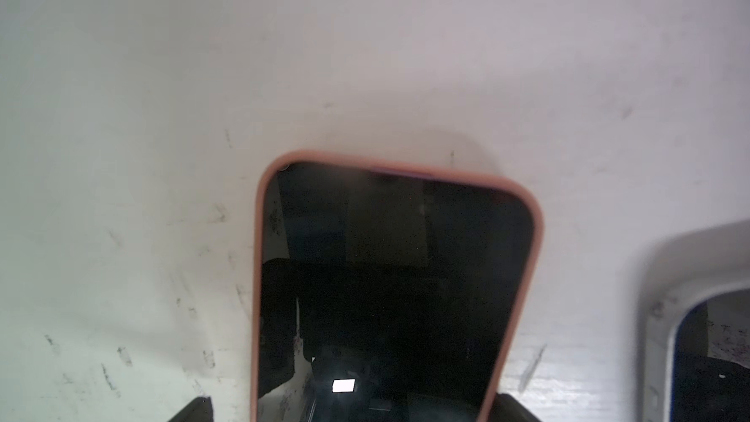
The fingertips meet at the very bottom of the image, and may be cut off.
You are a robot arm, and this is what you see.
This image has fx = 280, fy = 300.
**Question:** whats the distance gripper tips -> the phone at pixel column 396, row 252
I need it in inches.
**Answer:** Looks like 2.2 in.

